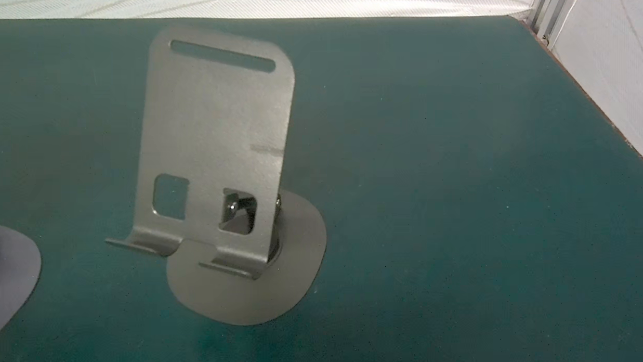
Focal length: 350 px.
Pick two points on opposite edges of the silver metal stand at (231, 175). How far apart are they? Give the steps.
Actual size ~ 12.6 cm
Edge pixels: (200, 313), (261, 42)
Size in pixels = sqrt((261 - 200)**2 + (313 - 42)**2) = 278 px
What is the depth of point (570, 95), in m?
0.318
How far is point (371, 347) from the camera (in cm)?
17.2
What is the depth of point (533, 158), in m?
0.264
